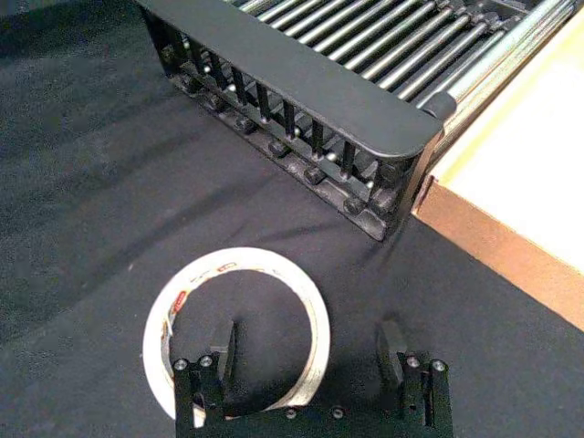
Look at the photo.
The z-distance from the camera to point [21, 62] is 0.318 m.
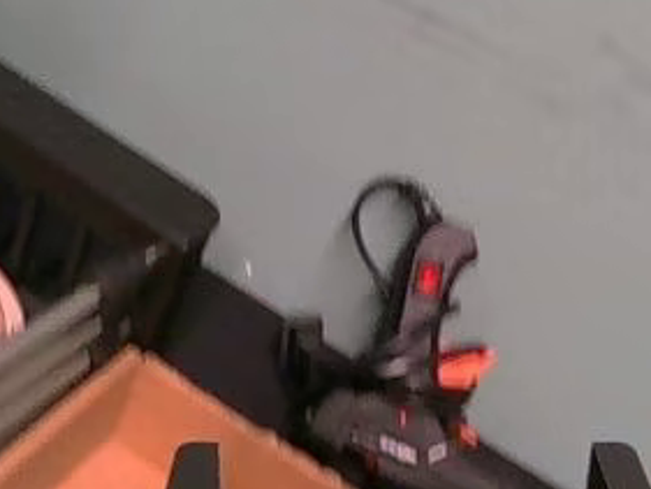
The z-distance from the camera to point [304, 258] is 0.416 m.
